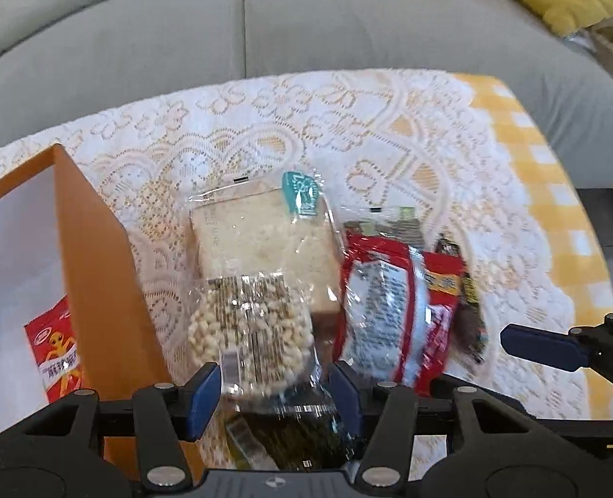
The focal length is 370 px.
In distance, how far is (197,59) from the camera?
1.481ft

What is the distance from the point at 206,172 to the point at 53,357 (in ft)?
0.701

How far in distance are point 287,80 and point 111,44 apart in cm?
34.9

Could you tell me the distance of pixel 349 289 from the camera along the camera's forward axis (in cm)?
22.0

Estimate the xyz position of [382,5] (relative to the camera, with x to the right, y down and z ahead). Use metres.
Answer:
(0.130, -0.393, 0.487)

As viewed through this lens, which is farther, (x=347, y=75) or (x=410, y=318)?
(x=347, y=75)

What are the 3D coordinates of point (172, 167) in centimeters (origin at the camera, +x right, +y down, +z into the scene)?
(-12.8, -8.1, 33.4)

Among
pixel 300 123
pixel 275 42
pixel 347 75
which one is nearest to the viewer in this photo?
pixel 300 123

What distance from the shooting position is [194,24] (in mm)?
496

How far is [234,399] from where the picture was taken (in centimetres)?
19.5

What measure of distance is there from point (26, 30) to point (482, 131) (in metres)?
0.964

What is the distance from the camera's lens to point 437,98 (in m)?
0.378

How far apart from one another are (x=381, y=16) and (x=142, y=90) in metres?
0.362

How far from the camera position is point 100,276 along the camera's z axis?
19.1 cm

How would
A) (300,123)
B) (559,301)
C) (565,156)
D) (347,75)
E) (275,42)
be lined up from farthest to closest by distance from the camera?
(565,156)
(275,42)
(347,75)
(300,123)
(559,301)

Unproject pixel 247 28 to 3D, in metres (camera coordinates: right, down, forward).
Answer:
(-0.083, -0.347, 0.493)

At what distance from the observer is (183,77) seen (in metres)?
0.430

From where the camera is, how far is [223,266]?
0.250 meters

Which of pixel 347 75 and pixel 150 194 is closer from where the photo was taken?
pixel 150 194

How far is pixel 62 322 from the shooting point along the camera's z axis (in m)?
0.248

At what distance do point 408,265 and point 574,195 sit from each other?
0.829 feet

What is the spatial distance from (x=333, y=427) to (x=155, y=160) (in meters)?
0.297
